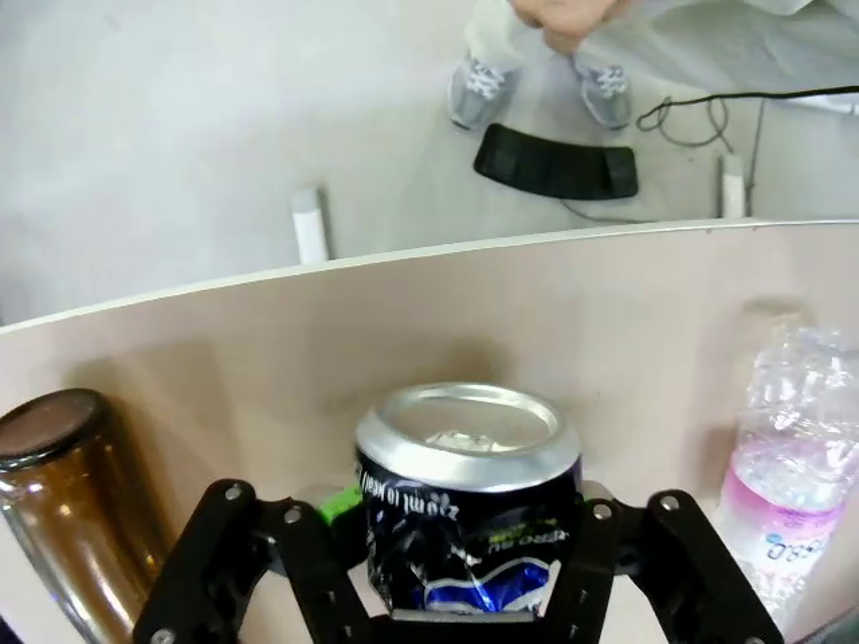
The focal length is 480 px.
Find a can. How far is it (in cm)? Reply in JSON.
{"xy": [470, 466], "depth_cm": 9.7}
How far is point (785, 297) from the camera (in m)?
0.138
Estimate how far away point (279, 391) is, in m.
0.134
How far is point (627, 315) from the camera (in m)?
0.135
